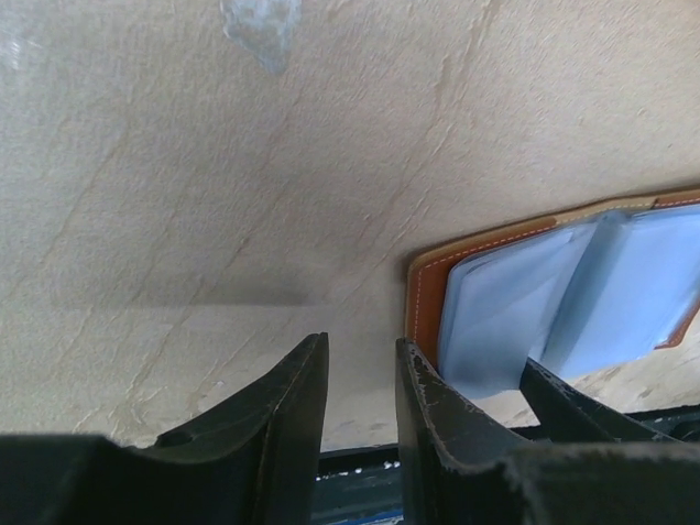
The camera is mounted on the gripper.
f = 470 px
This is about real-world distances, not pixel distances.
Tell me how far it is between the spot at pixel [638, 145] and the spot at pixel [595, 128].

2.4 centimetres

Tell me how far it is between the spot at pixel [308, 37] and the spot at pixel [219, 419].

8.2 centimetres

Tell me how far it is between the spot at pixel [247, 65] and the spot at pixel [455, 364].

14.5 centimetres

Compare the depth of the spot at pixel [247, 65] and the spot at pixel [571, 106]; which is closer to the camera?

the spot at pixel [247, 65]

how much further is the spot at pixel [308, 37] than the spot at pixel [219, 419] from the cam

2.4 centimetres

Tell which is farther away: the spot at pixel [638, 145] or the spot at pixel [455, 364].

the spot at pixel [455, 364]

